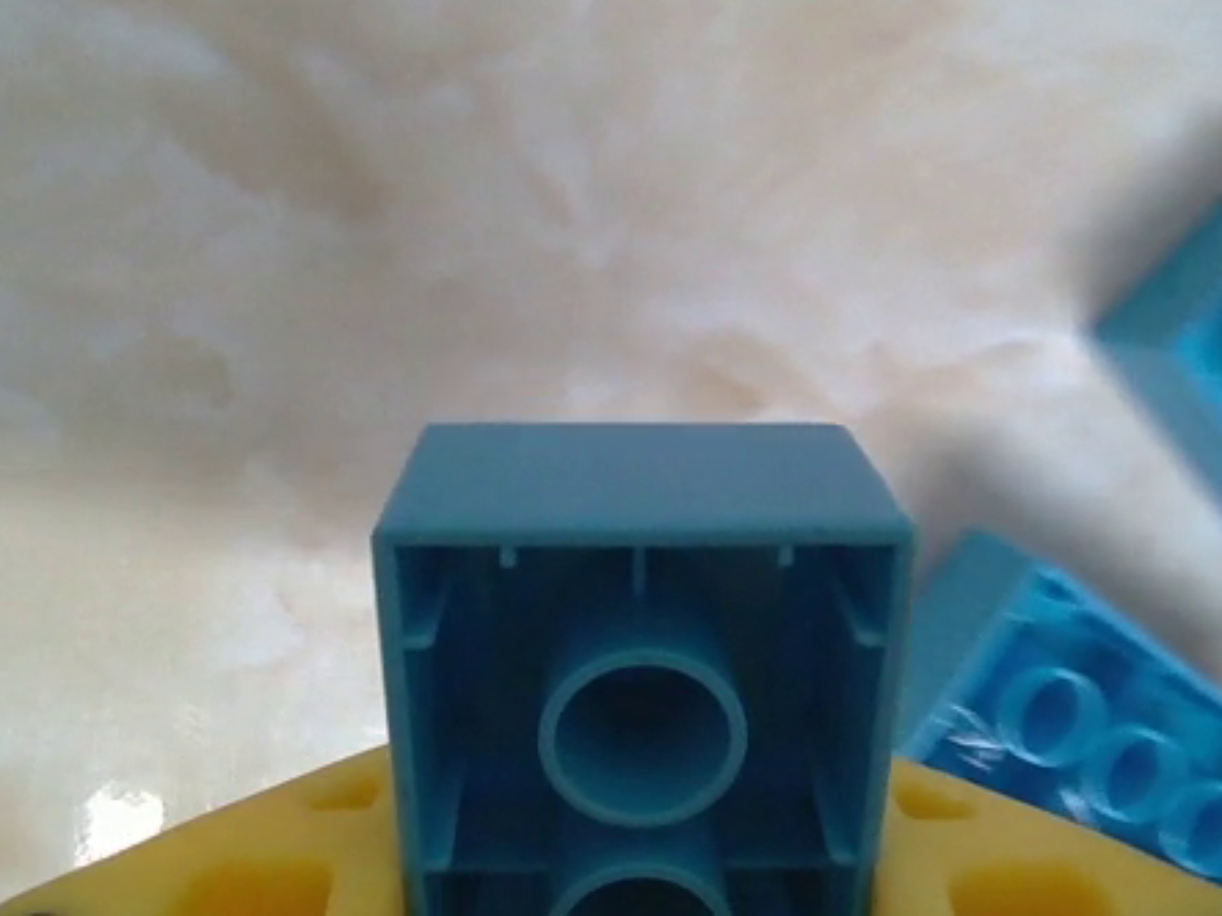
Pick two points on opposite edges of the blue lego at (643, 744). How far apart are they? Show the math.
True size ≈ 2.7 cm
Edges: (393, 744), (889, 744)
Apparent size = 889 - 393 = 496 px
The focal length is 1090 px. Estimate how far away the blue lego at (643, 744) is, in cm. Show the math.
Depth = focal length * true size / apparent size = 1090 * 2.7 / 496 = 5.9 cm
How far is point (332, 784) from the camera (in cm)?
7.9
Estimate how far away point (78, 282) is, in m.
0.130
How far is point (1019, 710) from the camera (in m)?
0.142
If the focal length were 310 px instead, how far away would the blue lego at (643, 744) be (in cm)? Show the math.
Depth = focal length * true size / apparent size = 310 * 2.7 / 496 = 1.7 cm
